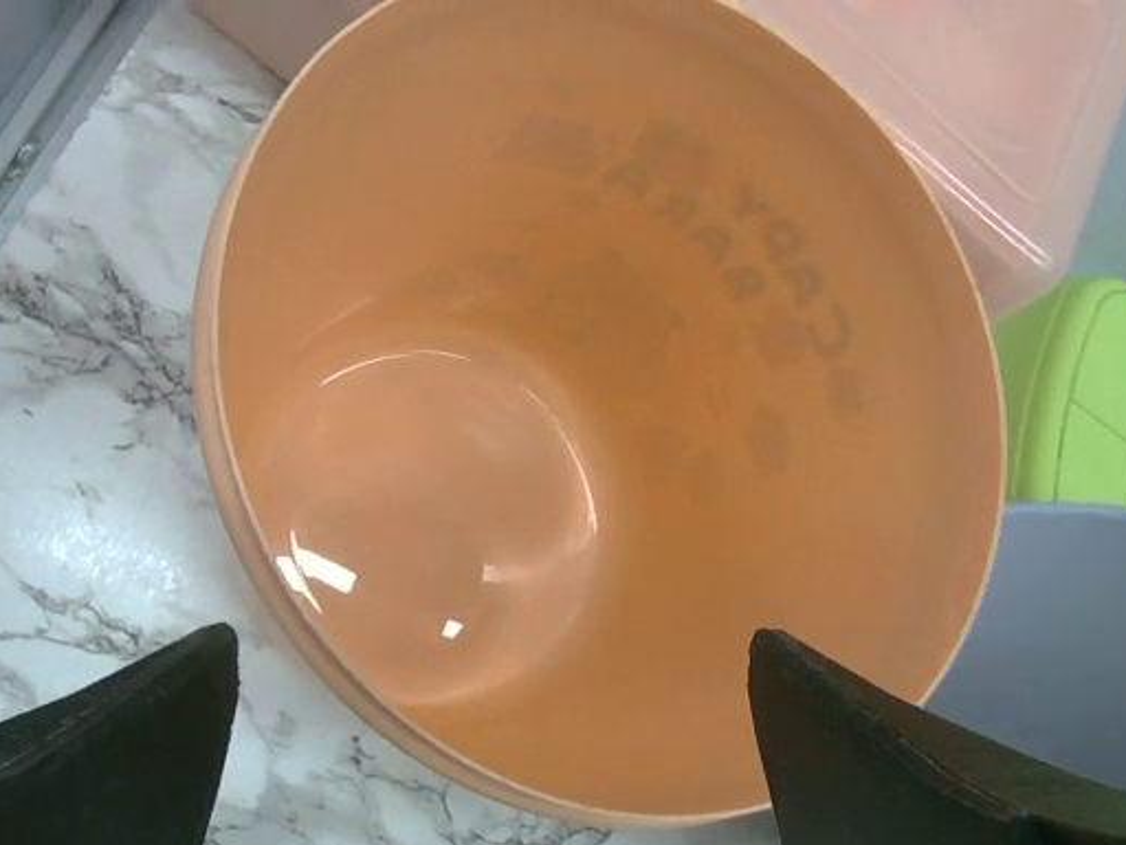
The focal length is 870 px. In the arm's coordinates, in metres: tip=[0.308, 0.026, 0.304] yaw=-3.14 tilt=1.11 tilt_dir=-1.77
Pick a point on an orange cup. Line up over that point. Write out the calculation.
Orange cup: pixel (599, 375)
Spot straight below the gripper: (293, 689)
Error right in the image: about 0.121 m
Error up in the image: about 0.143 m
Image right, in the arm's axes = (cos(yaw), sin(yaw)) = (cos(-3.14), sin(-3.14)) = (-1.000, -0.002)
Image up, in the arm's axes = (-sin(yaw), cos(yaw)) = (0.002, -1.000)
Move = error right * image right + error up * image up = 0.121 * (-1.000, -0.002) + 0.143 * (0.002, -1.000) = (-0.121, -0.143) m
Goal = tip + move = (0.308, 0.026) + (-0.121, -0.143) = (0.187, -0.117) m
Length of the move = sqrt((-0.121)^2 + (-0.143)^2) = 0.187 m
Lined up already (within 0.02 m)? 0.187 >= 0.02, so no
